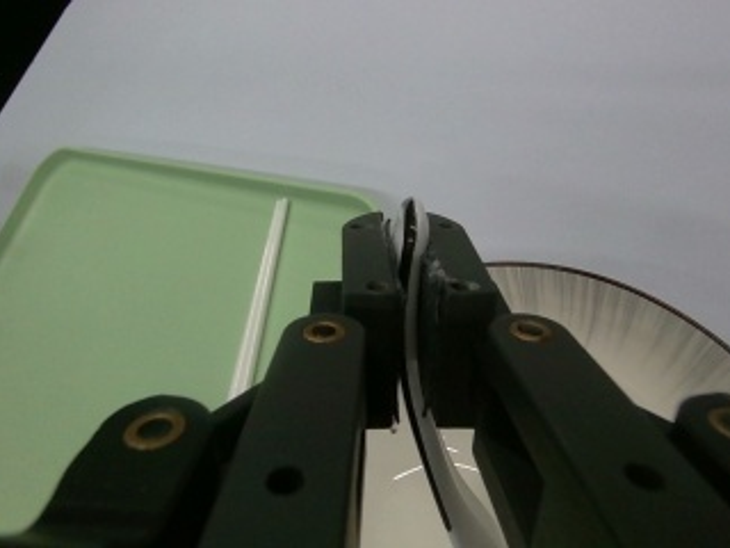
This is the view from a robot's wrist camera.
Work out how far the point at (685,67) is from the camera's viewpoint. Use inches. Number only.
8.0
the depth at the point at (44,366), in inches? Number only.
13.4
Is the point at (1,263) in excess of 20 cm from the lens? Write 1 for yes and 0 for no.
1
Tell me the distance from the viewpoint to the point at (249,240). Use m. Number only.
0.284
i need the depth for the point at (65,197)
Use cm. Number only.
41.9
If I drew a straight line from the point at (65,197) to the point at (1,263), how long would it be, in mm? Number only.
83
